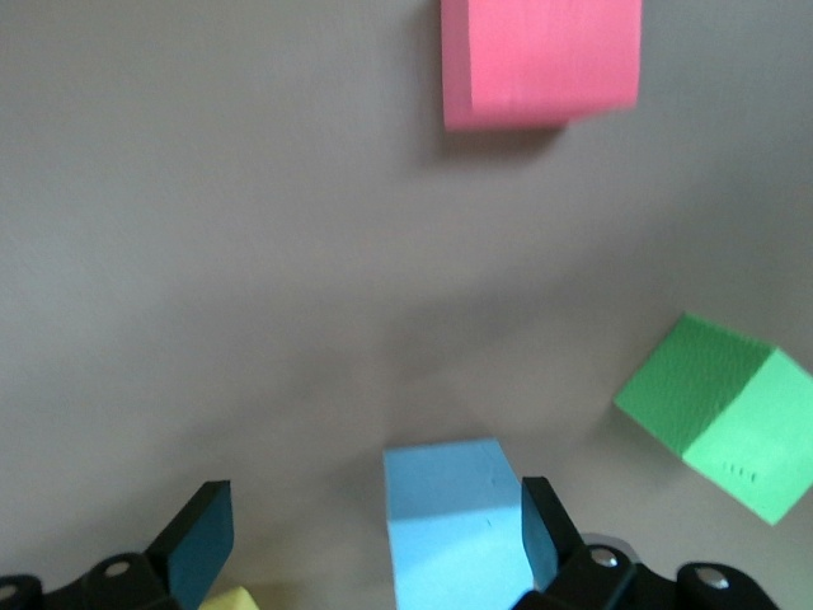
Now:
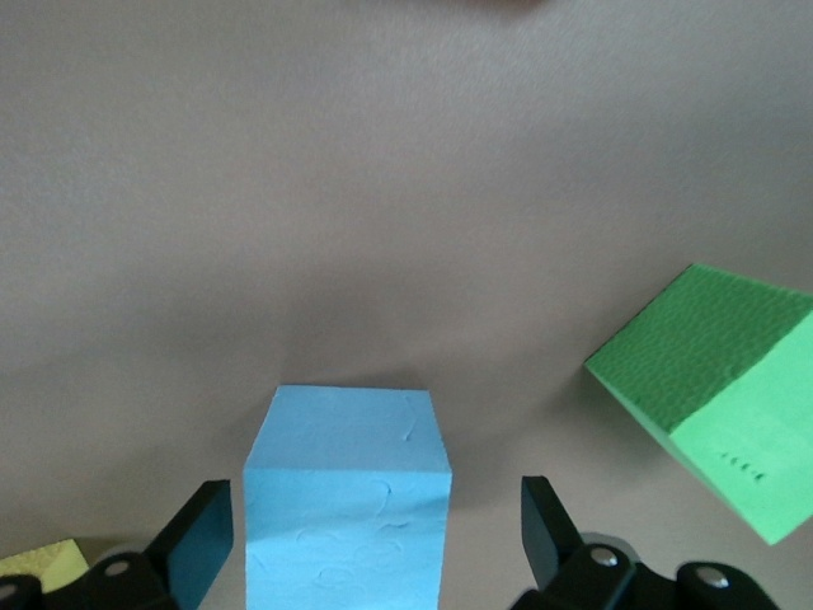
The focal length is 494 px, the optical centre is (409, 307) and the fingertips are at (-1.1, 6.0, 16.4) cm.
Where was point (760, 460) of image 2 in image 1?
[752, 465]
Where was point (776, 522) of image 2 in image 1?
[773, 508]
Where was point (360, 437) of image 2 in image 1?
[458, 486]
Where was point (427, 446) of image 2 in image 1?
[508, 486]
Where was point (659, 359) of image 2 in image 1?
[668, 395]
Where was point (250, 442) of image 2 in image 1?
[382, 500]
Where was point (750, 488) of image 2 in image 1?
[748, 486]
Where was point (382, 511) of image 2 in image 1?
[487, 539]
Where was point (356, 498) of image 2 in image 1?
[467, 532]
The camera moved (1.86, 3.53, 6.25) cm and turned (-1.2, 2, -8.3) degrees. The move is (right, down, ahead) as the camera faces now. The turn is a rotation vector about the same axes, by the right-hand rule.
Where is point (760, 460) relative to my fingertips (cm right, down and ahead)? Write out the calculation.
Match in image 1: (752, 465)
Lens distortion: small
With the camera's turn undone = (752, 465) rotated by (1.2, -2, 8.3) degrees = (700, 495)
Disparity in x = 700 - 760 = -60 px
Pixels from centre = 700 - 409 = 291 px
Depth = (focal length · move right - pixels from centre · move ahead) / disparity = (494 · 1.86 - 291 · 6.25) / (-60) = (918.84 - 1818.75) / (-60) = -899.91 / (-60) = 15.0 cm
Right of the camera ≈ 10.8 cm
Down from the camera ≈ 4.7 cm
Offset = (right, down, depth) - fingertips = (10.8, 4.7, 15.0) - (-1.1, 6.0, 16.4) = (11.9, -1.3, -1.4) cm
Is that point where the fingertips would close? no
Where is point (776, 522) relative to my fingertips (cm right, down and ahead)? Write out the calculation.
Match in image 1: (773, 508)
Lens distortion: small
With the camera's turn undone = (773, 508) rotated by (1.2, -2, 8.3) degrees = (713, 539)
Disparity in x = 713 - 776 = -63 px
Pixels from centre = 713 - 409 = 304 px
Depth = (focal length · move right - pixels from centre · move ahead) / disparity = (494 · 1.86 - 304 · 6.25) / (-63) = (918.84 - 1900) / (-63) = -981.16 / (-63) = 15.6 cm
Right of the camera ≈ 11.8 cm
Down from the camera ≈ 6.9 cm
Offset = (right, down, depth) - fingertips = (11.8, 6.9, 15.6) - (-1.1, 6.0, 16.4) = (12.9, 0.9, -0.8) cm
Is that point where the fingertips would close? no
